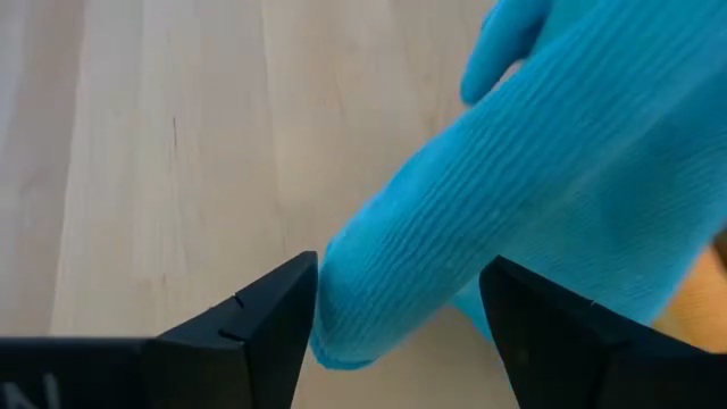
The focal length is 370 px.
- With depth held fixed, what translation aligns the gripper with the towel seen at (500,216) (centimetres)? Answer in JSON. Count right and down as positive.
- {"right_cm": 1.9, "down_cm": -2.7}
